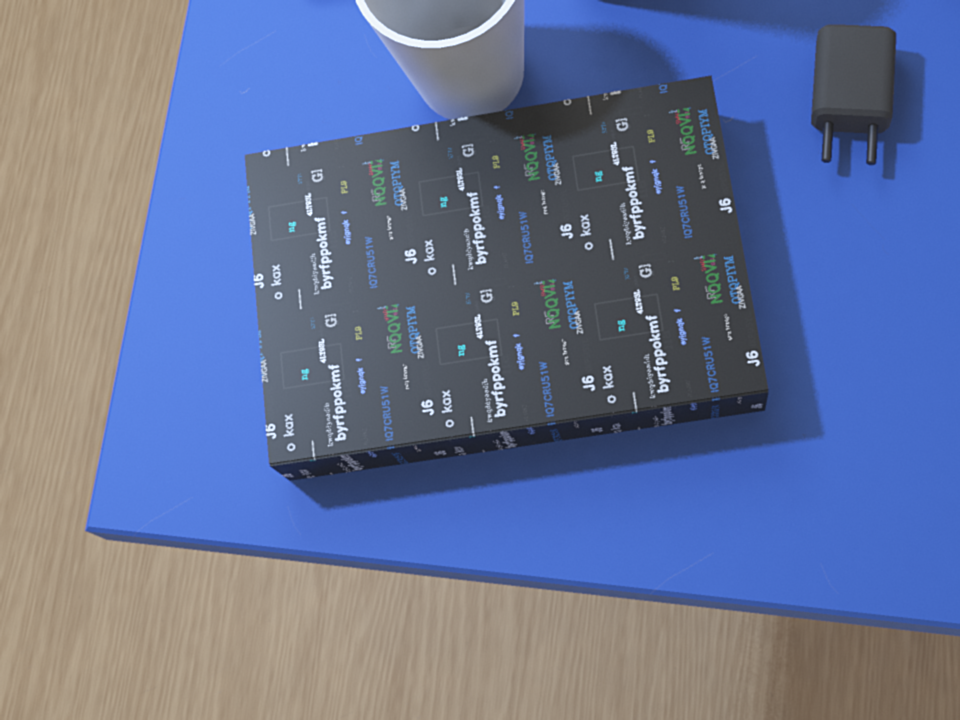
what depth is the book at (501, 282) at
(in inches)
24.7
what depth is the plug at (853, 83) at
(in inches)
25.3
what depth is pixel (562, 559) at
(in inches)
24.6
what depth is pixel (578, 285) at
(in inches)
24.5
